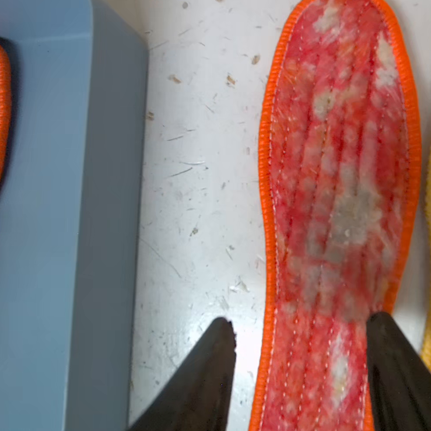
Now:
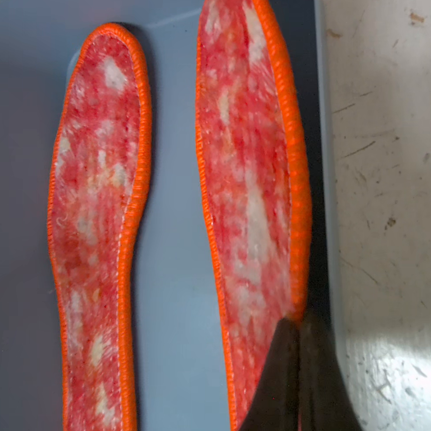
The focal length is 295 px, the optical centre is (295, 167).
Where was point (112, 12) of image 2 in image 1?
[0, 25]
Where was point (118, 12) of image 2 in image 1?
[6, 25]
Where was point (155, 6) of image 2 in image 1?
[39, 27]
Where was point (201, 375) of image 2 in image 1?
[41, 341]
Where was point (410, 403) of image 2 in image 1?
hidden
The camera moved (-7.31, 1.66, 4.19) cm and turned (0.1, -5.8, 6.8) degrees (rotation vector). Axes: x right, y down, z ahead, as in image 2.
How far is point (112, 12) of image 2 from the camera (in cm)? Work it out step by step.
Match in image 1: (0, 25)
Lens distortion: small, but non-square pixels can throw off triangulation
Depth by eye ≈ 15.7 cm
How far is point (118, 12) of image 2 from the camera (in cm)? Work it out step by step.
Match in image 1: (6, 25)
Lens distortion: small, but non-square pixels can throw off triangulation
Depth by eye ≈ 15.6 cm
